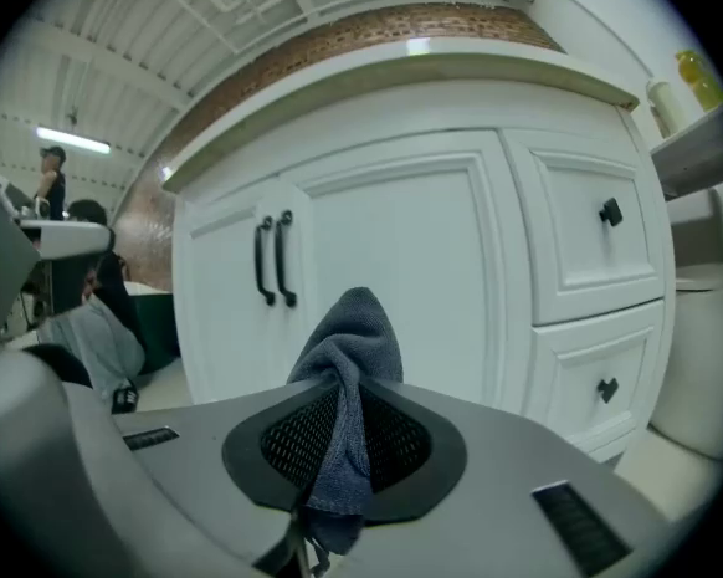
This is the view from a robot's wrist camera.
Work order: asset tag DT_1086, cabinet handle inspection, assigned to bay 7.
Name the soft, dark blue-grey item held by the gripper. A cloth
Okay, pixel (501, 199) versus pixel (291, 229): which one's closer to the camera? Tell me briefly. Should be pixel (501, 199).
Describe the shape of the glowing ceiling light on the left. Long and straight, like a bar
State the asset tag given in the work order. The asset tag is DT_1086.
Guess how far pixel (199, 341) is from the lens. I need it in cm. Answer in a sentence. I'd estimate 30.8cm.
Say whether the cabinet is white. Yes, it is white.
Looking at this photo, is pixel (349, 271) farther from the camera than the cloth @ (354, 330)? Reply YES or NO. YES
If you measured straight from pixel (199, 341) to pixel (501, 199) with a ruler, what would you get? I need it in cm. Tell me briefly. Looks like 54.7cm.
